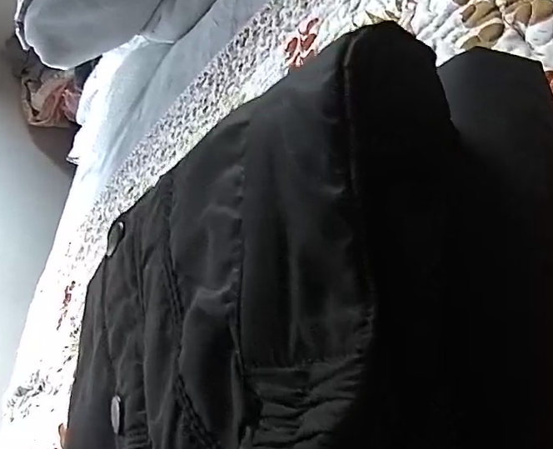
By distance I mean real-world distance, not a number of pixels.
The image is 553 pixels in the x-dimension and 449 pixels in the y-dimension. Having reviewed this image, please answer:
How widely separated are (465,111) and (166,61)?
3.192 feet

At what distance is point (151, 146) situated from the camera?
0.79 m

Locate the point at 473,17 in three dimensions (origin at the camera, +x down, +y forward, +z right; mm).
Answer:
(-125, 263, 106)

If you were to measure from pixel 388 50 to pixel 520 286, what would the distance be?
71mm

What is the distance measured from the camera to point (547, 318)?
116 mm

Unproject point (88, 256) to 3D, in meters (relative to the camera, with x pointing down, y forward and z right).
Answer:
(0.041, 0.817, -0.312)

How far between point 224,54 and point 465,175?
624 mm

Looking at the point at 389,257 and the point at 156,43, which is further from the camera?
the point at 156,43

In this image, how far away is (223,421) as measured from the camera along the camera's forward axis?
0.12m

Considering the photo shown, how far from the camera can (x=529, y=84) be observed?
0.16m

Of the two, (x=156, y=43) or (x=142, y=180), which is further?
(x=156, y=43)

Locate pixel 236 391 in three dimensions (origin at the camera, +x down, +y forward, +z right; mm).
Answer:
(39, 116, -10)

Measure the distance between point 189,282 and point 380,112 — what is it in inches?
2.90

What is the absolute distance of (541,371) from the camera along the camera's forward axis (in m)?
0.11

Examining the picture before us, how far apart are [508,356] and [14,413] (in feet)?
3.20

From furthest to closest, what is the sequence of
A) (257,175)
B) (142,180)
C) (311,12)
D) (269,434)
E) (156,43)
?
(156,43) > (142,180) > (311,12) > (257,175) > (269,434)

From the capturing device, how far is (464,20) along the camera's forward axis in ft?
0.89

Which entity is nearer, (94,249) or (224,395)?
(224,395)

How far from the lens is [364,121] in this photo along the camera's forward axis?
115mm

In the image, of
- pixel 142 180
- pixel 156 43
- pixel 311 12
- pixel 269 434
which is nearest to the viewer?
pixel 269 434

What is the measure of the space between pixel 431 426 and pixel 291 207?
0.06m

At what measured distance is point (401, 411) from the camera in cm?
9.9

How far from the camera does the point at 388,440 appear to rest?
9.6 centimetres
